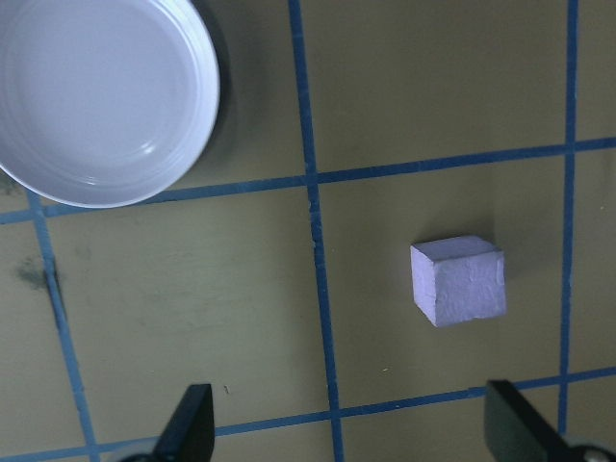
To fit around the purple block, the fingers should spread 8 cm.
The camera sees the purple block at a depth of 36 cm.
